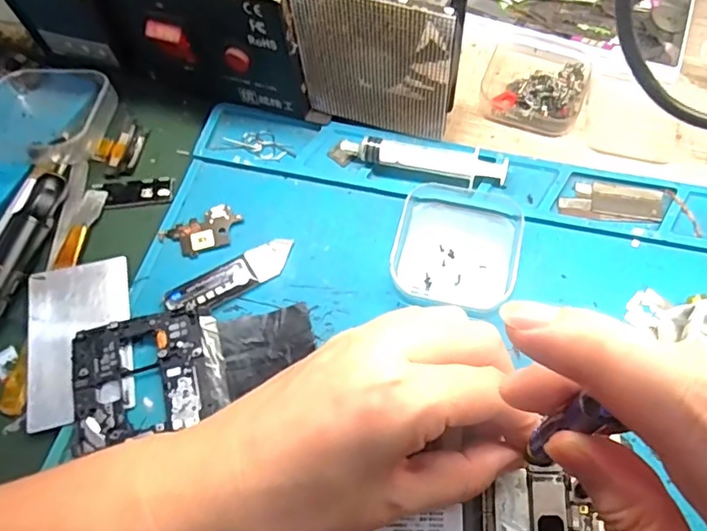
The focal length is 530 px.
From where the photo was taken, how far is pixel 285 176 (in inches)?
12.20

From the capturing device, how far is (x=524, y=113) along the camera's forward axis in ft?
1.015

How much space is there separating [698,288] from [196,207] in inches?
10.65

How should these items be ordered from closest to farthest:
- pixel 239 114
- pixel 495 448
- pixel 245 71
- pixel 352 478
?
pixel 352 478, pixel 495 448, pixel 245 71, pixel 239 114

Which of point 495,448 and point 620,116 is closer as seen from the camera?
point 495,448

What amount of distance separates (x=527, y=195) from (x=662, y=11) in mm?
190

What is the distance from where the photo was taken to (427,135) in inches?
12.02

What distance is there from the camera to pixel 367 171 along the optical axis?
0.997 feet

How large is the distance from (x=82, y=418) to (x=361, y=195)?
6.72 inches

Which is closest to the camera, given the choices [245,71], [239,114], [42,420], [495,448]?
[495,448]

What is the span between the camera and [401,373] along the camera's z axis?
17.4 centimetres

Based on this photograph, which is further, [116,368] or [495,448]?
[116,368]

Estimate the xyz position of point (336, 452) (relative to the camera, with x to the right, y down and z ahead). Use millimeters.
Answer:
(-5, 60, 169)

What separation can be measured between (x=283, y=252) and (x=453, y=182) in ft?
0.328

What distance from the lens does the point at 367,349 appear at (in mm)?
185

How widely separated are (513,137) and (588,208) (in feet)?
0.218

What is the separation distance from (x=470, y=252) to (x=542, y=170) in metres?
0.068

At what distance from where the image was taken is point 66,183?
318mm

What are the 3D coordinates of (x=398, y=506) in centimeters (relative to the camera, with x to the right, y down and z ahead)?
(1.7, 8.7, 18.7)

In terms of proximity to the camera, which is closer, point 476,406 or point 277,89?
point 476,406

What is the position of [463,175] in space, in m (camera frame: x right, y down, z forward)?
(0.062, -0.050, 0.291)

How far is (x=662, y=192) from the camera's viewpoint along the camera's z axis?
275 mm

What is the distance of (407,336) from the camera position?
196 mm
